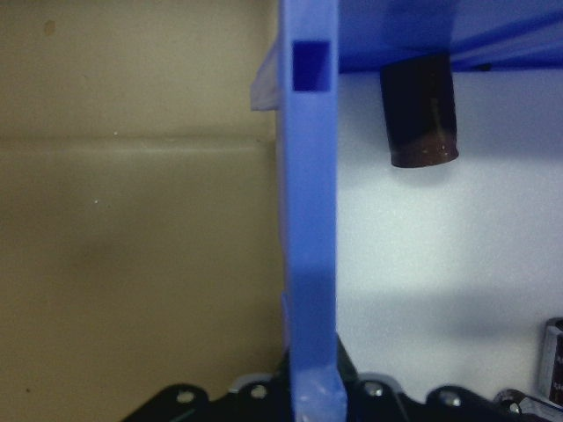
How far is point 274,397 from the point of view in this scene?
0.110m

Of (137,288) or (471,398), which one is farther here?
(137,288)

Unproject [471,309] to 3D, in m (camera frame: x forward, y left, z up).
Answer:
(0.252, -0.116, -0.061)

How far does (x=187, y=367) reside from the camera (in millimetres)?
294

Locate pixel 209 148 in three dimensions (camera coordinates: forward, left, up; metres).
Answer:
(0.269, 0.050, 0.041)

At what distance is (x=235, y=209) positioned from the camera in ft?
0.899

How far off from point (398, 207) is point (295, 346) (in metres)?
0.160

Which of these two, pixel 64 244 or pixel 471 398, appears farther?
pixel 64 244

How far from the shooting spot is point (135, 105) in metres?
0.265

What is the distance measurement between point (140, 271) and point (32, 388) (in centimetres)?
12.1

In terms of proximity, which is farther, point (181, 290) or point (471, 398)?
point (181, 290)

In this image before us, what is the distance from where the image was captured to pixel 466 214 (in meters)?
0.243

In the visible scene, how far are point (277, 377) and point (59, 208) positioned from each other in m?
0.220

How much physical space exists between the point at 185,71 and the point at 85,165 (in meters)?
0.091

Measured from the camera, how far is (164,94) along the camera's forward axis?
264 millimetres

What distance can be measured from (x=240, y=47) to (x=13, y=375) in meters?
0.280

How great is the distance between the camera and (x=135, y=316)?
0.287m

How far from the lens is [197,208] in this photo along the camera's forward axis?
0.275m

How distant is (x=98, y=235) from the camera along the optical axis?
27.7 cm

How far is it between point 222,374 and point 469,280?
182 millimetres

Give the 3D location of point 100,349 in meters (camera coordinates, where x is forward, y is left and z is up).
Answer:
(0.290, 0.132, -0.099)
